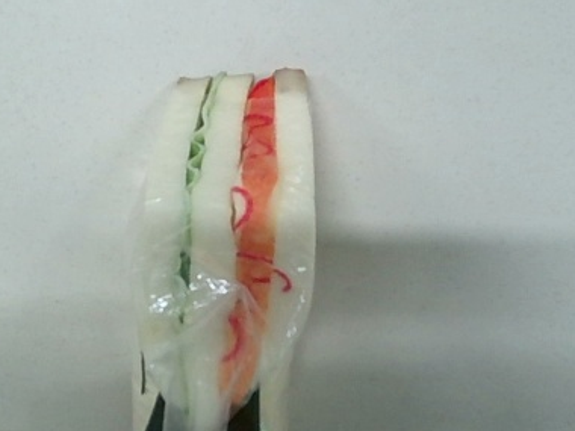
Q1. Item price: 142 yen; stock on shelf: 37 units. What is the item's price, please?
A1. It's 142 yen.

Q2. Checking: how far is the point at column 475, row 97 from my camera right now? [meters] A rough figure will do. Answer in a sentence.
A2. The point at column 475, row 97 has a depth from the camera of 0.21 meters.

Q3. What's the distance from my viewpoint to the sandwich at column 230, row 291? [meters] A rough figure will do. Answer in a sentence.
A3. The camera depth at the sandwich at column 230, row 291 is 0.14 meters.

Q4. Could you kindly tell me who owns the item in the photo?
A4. Sorry, I can't tell from the photo.

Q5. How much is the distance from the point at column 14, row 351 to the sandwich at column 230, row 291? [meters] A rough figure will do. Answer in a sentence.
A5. The direct distance between the point at column 14, row 351 and the sandwich at column 230, row 291 works out to 0.13 meters.

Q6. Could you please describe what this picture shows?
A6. The picture shows a sandwich in clear plastic wrapping, with green and orange-red layers between slices of white bread, held by dark gripper tips against a plain, pale surface.

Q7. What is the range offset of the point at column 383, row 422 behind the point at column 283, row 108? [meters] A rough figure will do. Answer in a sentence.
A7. Along the optical axis, the point at column 383, row 422 is offset behind the point at column 283, row 108 by 0.04 meters.

